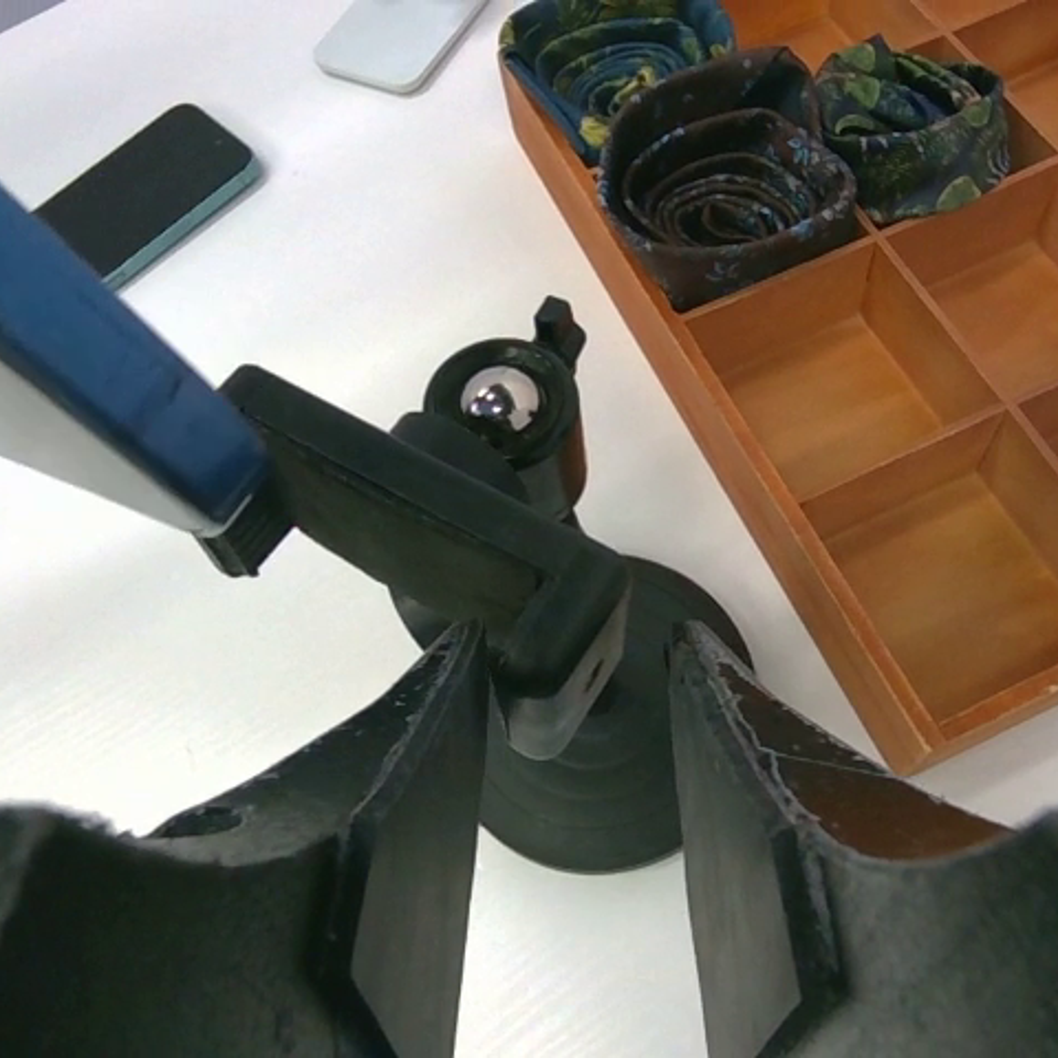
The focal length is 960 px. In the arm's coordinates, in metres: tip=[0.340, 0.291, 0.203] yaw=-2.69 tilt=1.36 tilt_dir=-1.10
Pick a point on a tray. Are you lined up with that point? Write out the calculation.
Tray: pixel (1037, 474)
Going straight down, the gripper lands at: (578, 639)
Offset right in the picture ≈ 0.142 m
Offset up in the picture ≈ 0.110 m
Picture right, in the arm's axes = (cos(yaw), sin(yaw)) = (cos(-2.69), sin(-2.69)) = (-0.900, -0.436)
Picture up, in the arm's axes = (-sin(yaw), cos(yaw)) = (0.436, -0.900)
Move = offset right * picture right + offset up * picture up = 0.142 * (-0.900, -0.436) + 0.110 * (0.436, -0.900) = (-0.080, -0.161) m
Goal = tip + move = (0.340, 0.291) + (-0.080, -0.161) = (0.260, 0.130) m
Distance to move = sqrt((-0.080)^2 + (-0.161)^2) = 0.180 m
Lined up (within 0.02 m)? 0.180 >= 0.02, so no
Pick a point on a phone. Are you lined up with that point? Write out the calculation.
Phone: pixel (181, 170)
Going straight down, the gripper lands at: (578, 639)
Offset right in the picture ≈ -0.214 m
Offset up in the picture ≈ 0.318 m
Picture right, in the arm's axes = (cos(yaw), sin(yaw)) = (cos(-2.69), sin(-2.69)) = (-0.900, -0.436)
Picture up, in the arm's axes = (-sin(yaw), cos(yaw)) = (0.436, -0.900)
Move = offset right * picture right + offset up * picture up = -0.214 * (-0.900, -0.436) + 0.318 * (0.436, -0.900) = (0.331, -0.193) m
Goal = tip + move = (0.340, 0.291) + (0.331, -0.193) = (0.671, 0.098) m
Distance to move = sqrt(0.331^2 + (-0.193)^2) = 0.383 m
Lined up (within 0.02 m)? 0.383 >= 0.02, so no
